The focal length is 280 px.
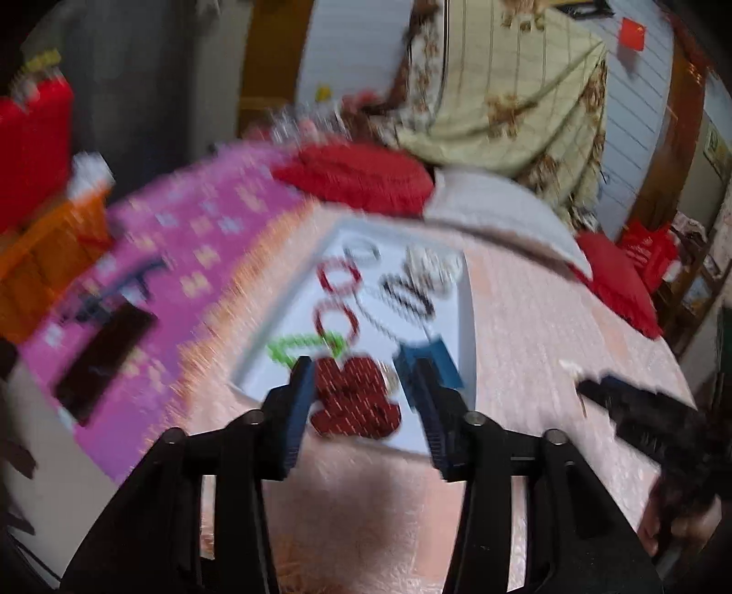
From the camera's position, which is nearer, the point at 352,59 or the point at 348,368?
the point at 348,368

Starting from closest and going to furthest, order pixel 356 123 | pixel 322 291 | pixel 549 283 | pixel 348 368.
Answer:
pixel 348 368 → pixel 322 291 → pixel 549 283 → pixel 356 123

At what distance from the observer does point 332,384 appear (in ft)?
0.68

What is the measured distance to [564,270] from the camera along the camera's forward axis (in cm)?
56.4

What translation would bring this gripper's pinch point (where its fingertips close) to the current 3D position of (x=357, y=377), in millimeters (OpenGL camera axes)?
(-3, -31, -97)

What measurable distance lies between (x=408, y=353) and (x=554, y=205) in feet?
3.69

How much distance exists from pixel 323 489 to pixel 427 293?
0.914ft

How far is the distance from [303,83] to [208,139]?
0.68m

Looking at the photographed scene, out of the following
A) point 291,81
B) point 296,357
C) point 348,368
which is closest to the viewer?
point 348,368

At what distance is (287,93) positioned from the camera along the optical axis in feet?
3.41

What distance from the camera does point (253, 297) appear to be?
0.31m

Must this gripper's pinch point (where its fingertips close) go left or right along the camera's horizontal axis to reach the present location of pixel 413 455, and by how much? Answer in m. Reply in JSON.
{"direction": "right", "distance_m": 0.042}

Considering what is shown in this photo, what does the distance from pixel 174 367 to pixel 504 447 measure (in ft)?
0.91

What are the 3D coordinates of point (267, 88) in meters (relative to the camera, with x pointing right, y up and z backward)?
(-0.456, 1.020, -1.030)

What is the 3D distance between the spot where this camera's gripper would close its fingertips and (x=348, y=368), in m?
0.11

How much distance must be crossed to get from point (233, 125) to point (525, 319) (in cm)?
157.7

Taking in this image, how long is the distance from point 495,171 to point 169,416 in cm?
105.8

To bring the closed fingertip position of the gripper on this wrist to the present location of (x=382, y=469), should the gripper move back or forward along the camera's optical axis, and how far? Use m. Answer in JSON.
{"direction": "forward", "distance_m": 0.067}

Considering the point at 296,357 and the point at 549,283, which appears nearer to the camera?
the point at 296,357

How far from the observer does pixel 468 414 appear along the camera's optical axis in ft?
0.25

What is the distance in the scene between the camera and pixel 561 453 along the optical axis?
0.175 ft

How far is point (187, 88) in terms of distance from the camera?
1.04 m

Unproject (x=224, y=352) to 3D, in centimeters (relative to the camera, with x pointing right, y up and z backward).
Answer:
(-13.4, -5.2, -24.9)

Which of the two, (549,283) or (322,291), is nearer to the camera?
(322,291)

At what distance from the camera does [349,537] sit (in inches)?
5.90

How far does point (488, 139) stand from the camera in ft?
2.84

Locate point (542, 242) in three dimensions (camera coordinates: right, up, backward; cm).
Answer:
(38.7, 12.0, -50.5)
